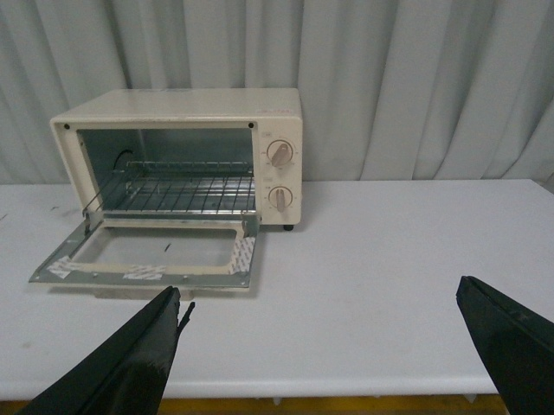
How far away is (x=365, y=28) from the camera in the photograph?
0.573 m

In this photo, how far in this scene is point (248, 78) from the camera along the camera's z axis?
2.005 ft

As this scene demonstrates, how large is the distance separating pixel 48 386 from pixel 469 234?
0.637 meters

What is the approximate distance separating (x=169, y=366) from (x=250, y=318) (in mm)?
350

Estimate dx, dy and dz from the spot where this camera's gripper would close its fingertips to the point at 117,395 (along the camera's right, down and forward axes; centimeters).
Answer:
(-4.0, 1.4, -3.2)

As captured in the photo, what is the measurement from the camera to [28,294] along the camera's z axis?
18.17 inches

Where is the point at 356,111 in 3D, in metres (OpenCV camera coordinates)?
(0.148, -0.190, 0.650)

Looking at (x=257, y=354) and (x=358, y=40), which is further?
(x=358, y=40)

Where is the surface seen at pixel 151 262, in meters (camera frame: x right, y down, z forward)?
(-0.187, 0.075, 0.511)

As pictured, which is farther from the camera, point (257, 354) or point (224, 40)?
point (224, 40)

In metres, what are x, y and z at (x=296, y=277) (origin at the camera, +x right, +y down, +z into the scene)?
(0.027, 0.094, 0.496)

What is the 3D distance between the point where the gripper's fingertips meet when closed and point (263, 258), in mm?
435

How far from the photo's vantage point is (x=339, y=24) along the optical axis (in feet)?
1.858

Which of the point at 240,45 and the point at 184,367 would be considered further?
the point at 240,45

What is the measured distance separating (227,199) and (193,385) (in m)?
0.334

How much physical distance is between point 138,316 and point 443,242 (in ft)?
1.906

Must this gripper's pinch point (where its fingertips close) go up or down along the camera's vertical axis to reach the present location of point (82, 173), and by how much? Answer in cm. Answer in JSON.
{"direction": "up", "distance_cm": 8.1}

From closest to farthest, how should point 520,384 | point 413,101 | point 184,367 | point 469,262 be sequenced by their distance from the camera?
point 520,384 → point 184,367 → point 469,262 → point 413,101

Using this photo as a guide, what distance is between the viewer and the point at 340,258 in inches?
21.01

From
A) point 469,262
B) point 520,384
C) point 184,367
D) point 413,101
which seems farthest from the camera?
point 413,101

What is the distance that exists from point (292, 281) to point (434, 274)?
0.208 metres

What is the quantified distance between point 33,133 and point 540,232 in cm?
96.5

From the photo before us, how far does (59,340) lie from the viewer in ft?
1.305

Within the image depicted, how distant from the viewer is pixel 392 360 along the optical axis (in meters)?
0.378

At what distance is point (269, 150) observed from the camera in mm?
492

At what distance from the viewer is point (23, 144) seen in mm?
683

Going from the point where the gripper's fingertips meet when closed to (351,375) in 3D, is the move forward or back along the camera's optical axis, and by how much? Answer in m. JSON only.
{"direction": "forward", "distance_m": 0.261}
